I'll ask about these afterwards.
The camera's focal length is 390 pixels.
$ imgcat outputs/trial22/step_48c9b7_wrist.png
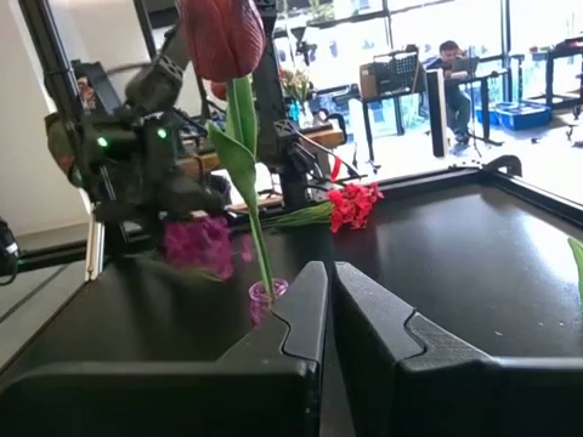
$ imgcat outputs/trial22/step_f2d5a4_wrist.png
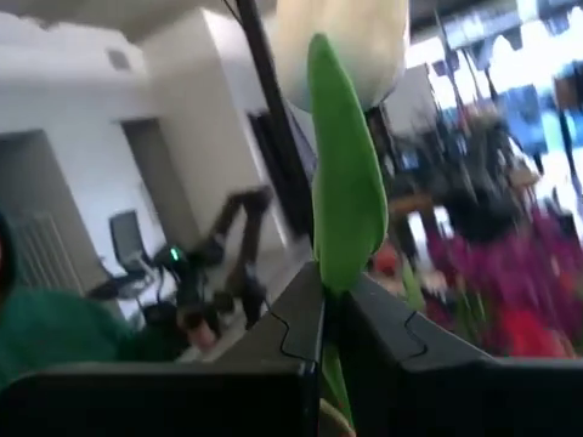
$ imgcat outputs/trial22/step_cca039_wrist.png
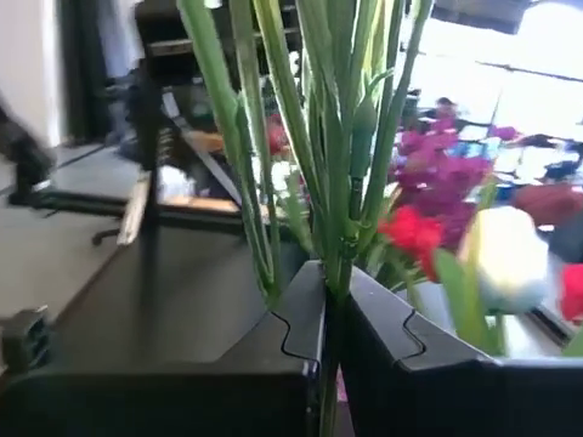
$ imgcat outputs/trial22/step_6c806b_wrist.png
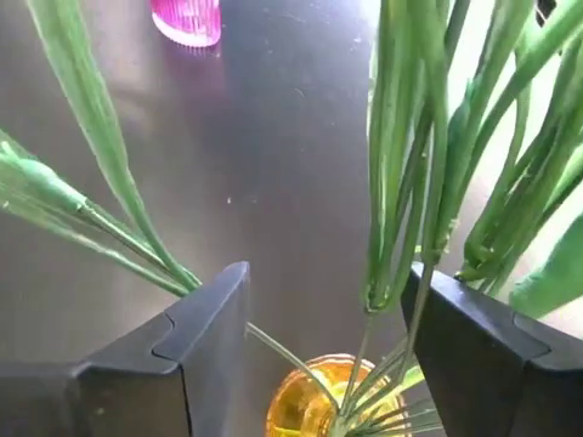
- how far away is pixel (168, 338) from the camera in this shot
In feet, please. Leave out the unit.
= 0.2
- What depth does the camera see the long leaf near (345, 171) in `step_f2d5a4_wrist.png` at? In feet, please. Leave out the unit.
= 0.3
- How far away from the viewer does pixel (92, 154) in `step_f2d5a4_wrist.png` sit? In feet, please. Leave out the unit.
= 13.8
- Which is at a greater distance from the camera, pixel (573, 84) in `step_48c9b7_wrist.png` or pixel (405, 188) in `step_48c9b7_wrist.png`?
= pixel (573, 84) in `step_48c9b7_wrist.png`
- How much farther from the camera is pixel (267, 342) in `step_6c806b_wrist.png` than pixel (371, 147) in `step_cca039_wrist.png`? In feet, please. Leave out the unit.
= 0.7
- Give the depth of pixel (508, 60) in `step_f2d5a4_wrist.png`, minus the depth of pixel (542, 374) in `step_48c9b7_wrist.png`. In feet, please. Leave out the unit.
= 10.7
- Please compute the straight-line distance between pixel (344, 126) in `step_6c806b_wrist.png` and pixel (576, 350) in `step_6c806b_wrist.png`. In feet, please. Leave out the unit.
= 1.1
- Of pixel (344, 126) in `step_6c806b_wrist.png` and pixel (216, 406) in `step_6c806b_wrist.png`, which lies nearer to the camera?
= pixel (216, 406) in `step_6c806b_wrist.png`
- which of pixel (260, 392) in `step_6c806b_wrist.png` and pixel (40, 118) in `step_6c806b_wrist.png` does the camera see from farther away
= pixel (40, 118) in `step_6c806b_wrist.png`
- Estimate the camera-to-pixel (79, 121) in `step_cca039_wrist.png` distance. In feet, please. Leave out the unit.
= 12.5
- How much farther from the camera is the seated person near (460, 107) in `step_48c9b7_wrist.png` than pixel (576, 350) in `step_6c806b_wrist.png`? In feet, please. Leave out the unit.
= 11.6
